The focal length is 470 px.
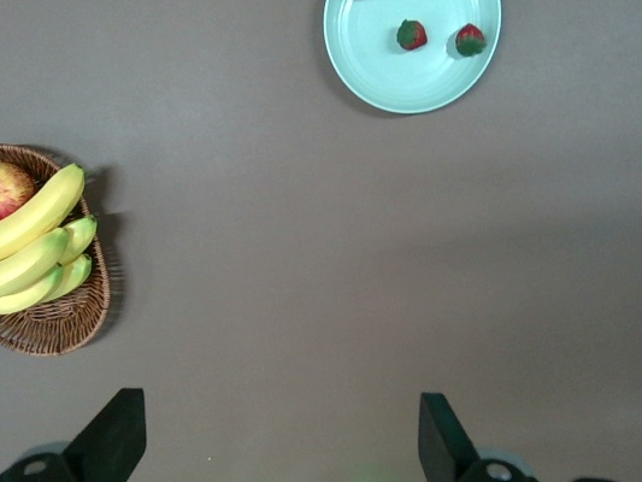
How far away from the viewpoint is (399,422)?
2.173ft

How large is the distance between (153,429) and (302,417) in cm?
22.0

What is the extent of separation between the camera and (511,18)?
1.784 ft

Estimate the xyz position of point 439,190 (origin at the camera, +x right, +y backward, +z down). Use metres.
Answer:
(0.148, -0.589, -0.063)

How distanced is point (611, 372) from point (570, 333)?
0.280 feet

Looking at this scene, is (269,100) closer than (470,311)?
Yes

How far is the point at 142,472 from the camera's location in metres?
0.69

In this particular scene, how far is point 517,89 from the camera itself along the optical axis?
56.1cm

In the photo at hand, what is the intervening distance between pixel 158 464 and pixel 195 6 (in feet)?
2.08

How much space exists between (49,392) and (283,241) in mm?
410

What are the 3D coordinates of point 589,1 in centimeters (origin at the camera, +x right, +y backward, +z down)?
(30.9, -53.9, -27.5)

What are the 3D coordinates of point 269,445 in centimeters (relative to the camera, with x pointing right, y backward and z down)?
(-7.5, -67.4, 29.7)

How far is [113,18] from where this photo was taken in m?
0.55

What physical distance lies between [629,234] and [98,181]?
0.68 meters

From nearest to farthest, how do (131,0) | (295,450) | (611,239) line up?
(131,0) < (611,239) < (295,450)

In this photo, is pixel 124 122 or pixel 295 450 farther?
pixel 295 450

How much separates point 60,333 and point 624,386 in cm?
77.4

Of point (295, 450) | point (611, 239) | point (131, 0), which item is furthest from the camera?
point (295, 450)

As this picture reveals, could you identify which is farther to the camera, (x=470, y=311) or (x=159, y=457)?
(x=159, y=457)

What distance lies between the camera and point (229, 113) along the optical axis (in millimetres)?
571

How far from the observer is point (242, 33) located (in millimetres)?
550

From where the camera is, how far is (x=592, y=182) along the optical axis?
58.5 centimetres

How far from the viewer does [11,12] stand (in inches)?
21.52
